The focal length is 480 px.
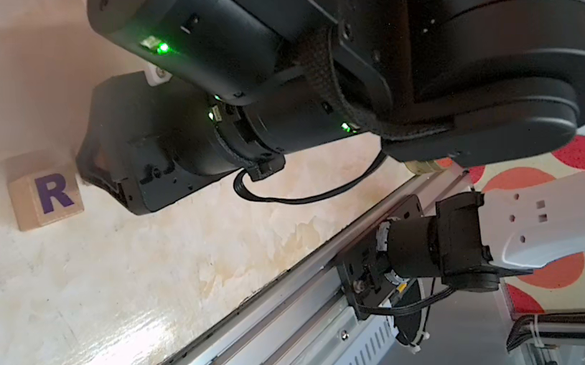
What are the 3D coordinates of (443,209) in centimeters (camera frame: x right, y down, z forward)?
(15.3, 2.3, 52.8)

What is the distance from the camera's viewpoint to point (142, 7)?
0.414 ft

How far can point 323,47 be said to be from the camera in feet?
0.46

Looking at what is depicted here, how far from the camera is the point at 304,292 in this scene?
471 millimetres

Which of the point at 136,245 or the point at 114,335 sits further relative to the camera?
the point at 136,245

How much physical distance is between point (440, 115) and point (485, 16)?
30 millimetres

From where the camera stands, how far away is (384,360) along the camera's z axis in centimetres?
55.2

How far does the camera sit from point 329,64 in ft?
0.46

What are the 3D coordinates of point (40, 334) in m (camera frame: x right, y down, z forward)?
(-0.151, 0.084, 0.281)

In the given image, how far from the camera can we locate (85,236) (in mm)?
310

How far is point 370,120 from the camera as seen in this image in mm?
153

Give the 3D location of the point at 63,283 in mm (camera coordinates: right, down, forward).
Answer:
(-145, 59, 295)

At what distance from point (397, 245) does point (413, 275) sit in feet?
0.11

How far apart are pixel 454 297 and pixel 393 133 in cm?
59.9

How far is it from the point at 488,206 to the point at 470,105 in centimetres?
37.4

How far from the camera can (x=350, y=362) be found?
50.6 cm

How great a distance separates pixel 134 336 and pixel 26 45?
7.72 inches

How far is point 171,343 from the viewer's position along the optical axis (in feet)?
1.15

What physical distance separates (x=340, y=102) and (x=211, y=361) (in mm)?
293
